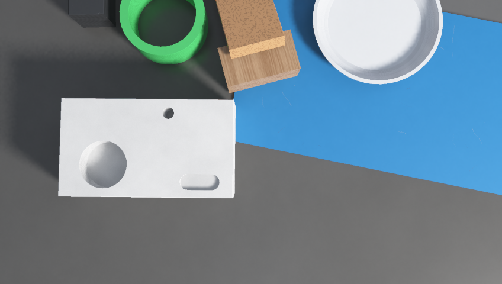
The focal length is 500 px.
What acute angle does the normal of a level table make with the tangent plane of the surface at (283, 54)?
90 degrees

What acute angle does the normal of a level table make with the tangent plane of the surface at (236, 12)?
73 degrees

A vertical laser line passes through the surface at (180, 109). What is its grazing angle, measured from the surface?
90 degrees

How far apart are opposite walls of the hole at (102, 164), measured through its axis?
51 millimetres

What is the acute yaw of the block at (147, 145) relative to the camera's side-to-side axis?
1 degree

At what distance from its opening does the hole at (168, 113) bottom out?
24 millimetres

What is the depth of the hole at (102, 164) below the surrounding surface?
25 millimetres

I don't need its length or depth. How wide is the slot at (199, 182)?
17 millimetres

